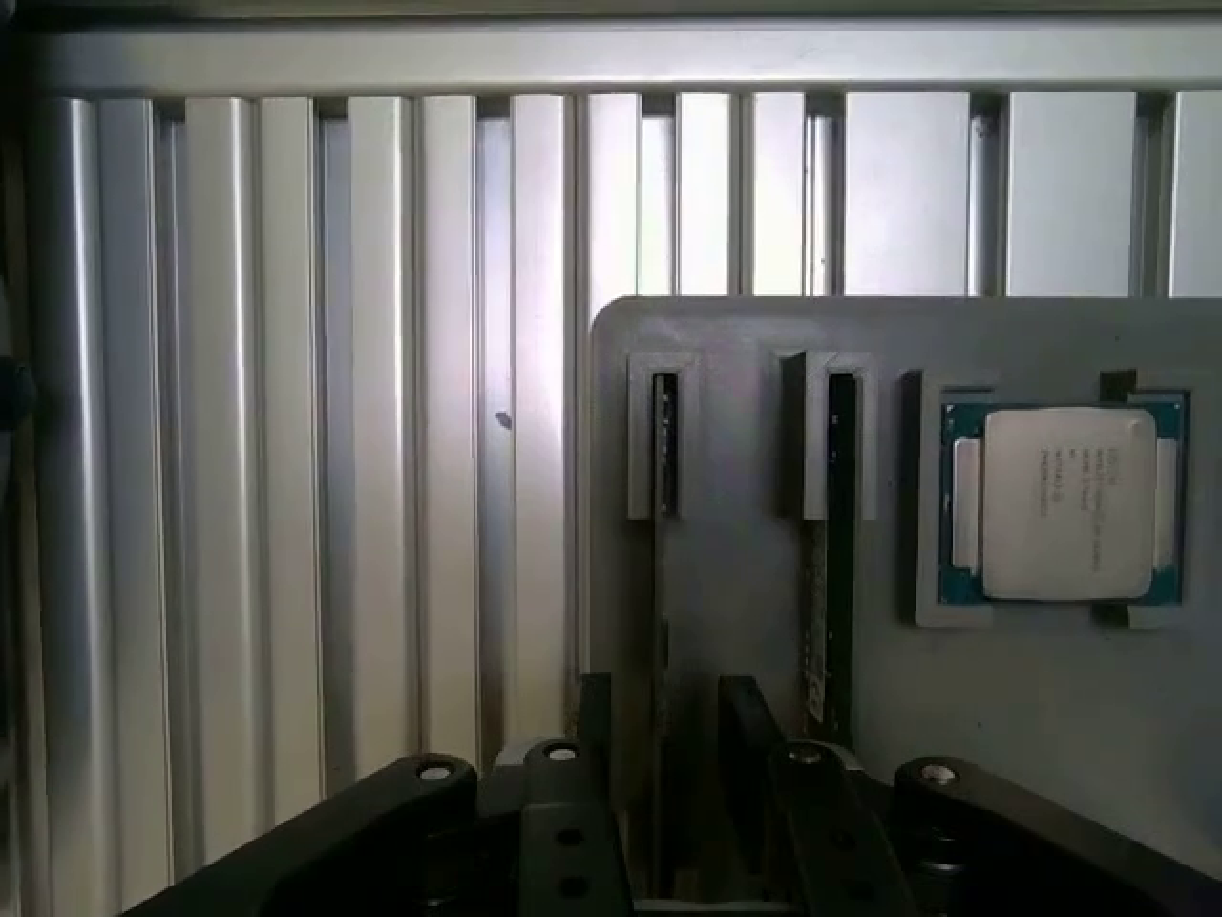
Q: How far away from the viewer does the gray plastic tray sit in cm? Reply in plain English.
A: The gray plastic tray sits about 17.8 cm away.
